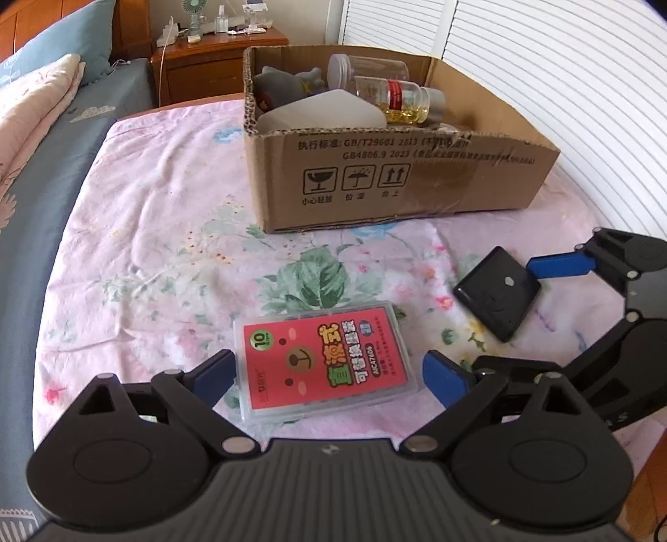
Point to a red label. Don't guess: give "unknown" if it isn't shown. (325, 363)
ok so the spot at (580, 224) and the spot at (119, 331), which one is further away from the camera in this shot the spot at (580, 224)
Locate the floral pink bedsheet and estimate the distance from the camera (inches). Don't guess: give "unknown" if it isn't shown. (159, 217), 8.0 in
